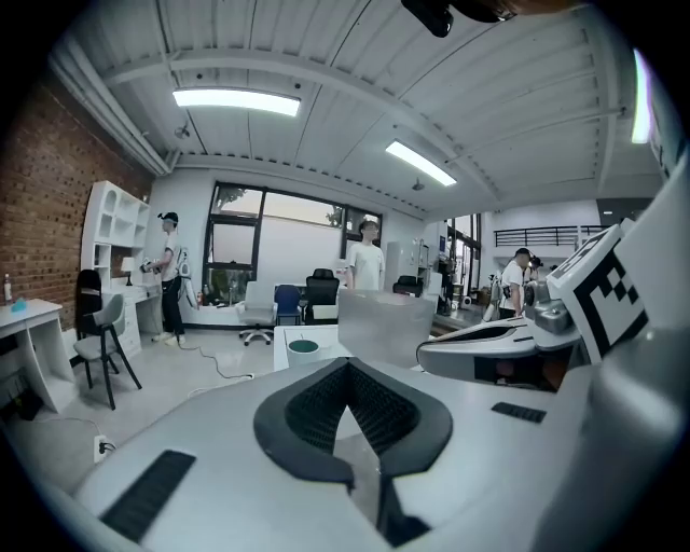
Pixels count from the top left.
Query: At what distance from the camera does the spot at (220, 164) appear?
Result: 1.966 m
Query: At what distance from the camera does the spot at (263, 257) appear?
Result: 2.747 m
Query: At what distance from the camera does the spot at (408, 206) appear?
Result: 3.509 m
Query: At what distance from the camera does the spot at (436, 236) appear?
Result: 4.123 m
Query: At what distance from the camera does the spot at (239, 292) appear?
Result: 2.620 m
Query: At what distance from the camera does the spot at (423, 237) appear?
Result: 3.905 m
